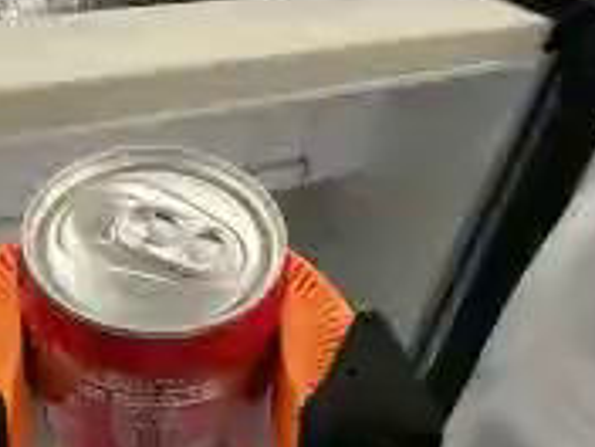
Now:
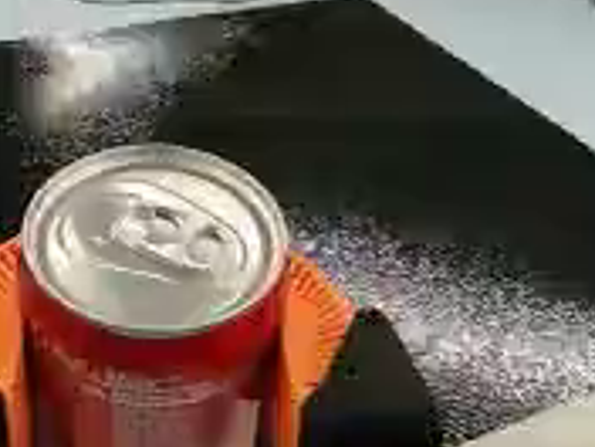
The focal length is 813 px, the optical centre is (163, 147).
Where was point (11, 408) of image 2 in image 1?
on the gripper
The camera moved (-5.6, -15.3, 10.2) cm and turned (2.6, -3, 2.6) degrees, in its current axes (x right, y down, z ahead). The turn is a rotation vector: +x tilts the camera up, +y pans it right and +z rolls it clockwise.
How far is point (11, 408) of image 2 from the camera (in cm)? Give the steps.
Match in image 1: it moves with the camera, so can't triangulate
Depth by eye ≈ 14.6 cm
